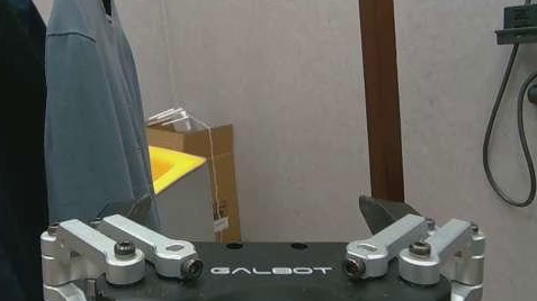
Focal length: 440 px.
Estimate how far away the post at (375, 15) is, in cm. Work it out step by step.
True size ~ 4.8 cm
Opposite edges: (361, 16), (393, 14)
Apparent size = sqrt((393 - 361)**2 + (16 - 14)**2) = 32 px
Depth = focal length * true size / apparent size = 440 * 4.8 / 32 = 66.0 cm
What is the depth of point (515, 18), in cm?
115.9
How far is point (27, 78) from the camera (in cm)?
39.5
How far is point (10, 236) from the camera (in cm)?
36.4
